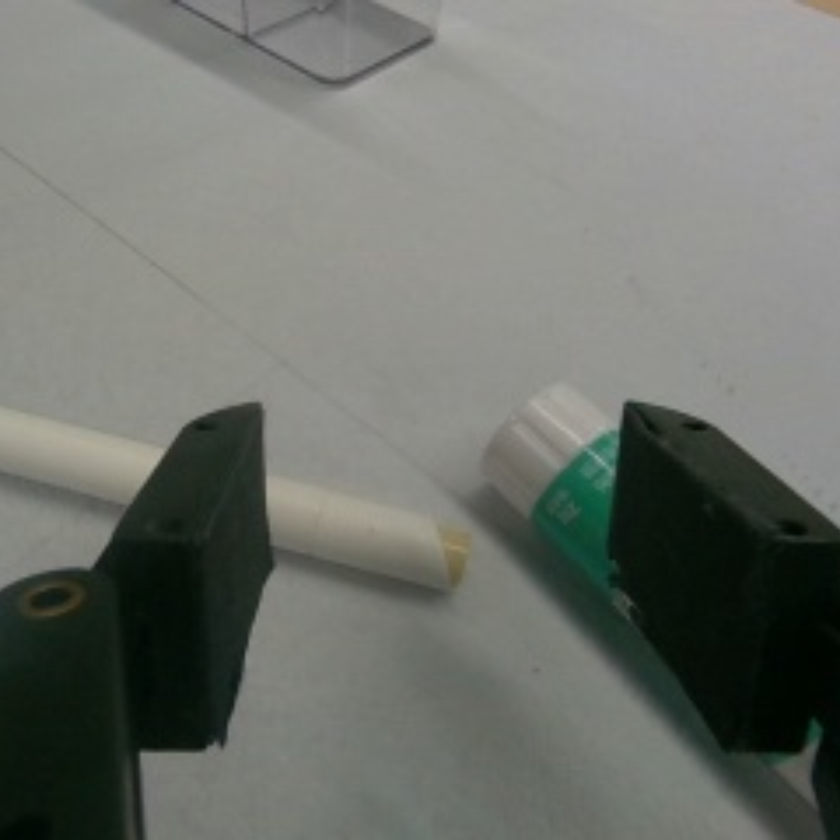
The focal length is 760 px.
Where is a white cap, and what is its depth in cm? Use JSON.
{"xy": [558, 425], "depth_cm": 14.3}
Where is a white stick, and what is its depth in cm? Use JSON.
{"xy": [351, 533], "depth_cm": 14.2}
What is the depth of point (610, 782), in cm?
12.9
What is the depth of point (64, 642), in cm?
6.1
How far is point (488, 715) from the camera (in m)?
0.13
